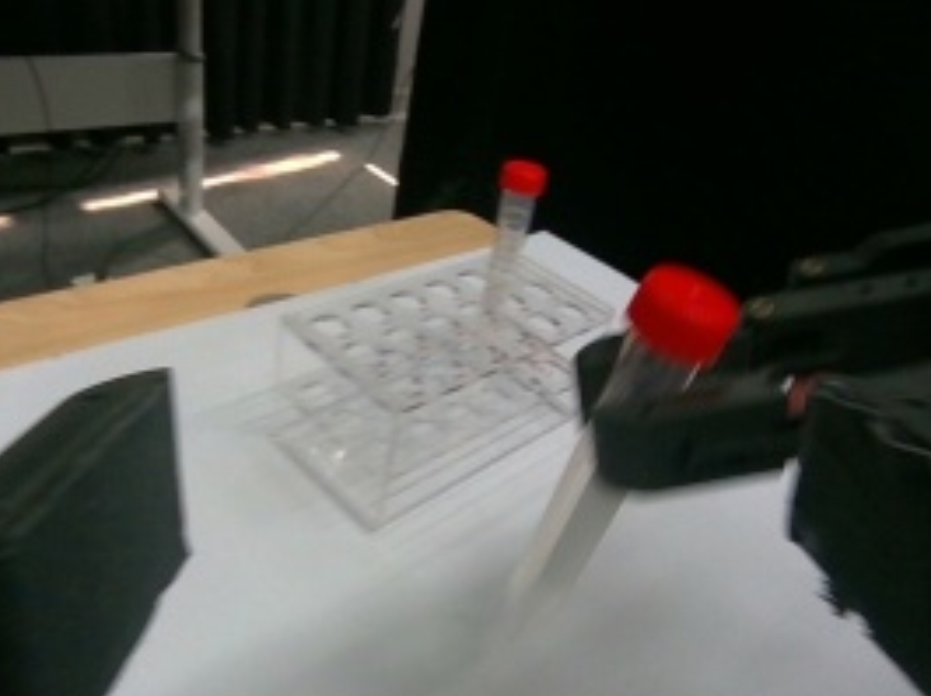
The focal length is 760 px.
For a 1 cm opening, is the red cap seen at 680,306 narrow enough? True or false? -> false
Give me the depth of the red cap seen at 680,306. -> 15.3 cm
